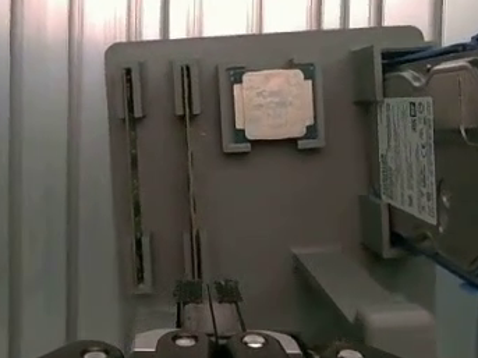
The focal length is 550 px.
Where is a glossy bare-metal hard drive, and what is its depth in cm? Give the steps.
Location: (467, 166)
Opposite edges: (467, 280), (469, 44)
Span in pixels = √((469 − 467)² + (280 − 44)²) = 236 px
Actual span ≈ 10.3 cm
Depth = focal length × actual span / span in pixels = 550 × 10.3 / 236 = 24.0 cm
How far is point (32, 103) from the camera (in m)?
0.370
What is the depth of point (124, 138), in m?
0.362
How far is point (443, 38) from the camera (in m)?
0.360
